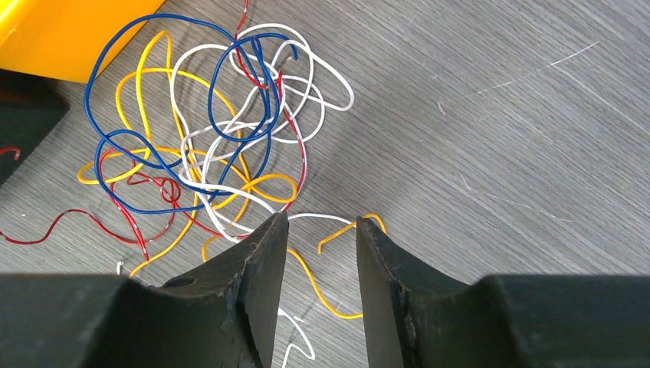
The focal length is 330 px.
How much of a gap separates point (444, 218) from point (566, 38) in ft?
0.413

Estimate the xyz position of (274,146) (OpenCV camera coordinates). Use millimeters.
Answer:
(-33, -24, 207)

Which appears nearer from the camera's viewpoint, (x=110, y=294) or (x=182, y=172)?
(x=110, y=294)

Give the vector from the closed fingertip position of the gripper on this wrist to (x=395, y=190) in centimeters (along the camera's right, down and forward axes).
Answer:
(4.6, -1.3, 5.9)

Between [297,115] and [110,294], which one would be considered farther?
[297,115]

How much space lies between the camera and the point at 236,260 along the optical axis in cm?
9.2

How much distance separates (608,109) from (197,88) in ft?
0.817

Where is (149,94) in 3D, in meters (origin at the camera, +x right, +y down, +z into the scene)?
(-0.110, -0.056, 0.205)

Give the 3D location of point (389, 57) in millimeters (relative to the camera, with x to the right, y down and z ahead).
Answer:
(37, -76, 196)

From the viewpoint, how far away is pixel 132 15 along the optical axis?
0.596ft

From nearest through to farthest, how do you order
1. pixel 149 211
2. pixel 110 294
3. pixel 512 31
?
1. pixel 110 294
2. pixel 512 31
3. pixel 149 211

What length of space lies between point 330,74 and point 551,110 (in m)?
0.134

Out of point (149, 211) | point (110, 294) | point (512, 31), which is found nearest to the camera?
point (110, 294)

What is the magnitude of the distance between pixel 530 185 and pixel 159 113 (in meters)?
0.236

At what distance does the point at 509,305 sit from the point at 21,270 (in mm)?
303

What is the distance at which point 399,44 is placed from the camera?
0.640 feet

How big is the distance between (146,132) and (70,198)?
72 mm

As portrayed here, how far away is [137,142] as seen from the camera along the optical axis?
21.0 centimetres

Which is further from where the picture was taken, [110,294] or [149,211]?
[149,211]

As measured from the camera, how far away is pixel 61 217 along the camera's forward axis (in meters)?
0.219

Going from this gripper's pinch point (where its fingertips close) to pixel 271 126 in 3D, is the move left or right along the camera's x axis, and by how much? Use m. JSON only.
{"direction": "left", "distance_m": 0.030}

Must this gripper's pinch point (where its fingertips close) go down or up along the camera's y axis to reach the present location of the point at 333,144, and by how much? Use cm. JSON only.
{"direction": "up", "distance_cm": 4.2}

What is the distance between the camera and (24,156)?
210 millimetres

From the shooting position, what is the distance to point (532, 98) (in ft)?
0.646

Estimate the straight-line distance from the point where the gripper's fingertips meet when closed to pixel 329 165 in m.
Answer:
0.065

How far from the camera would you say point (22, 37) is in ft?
0.460

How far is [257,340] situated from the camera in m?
0.087
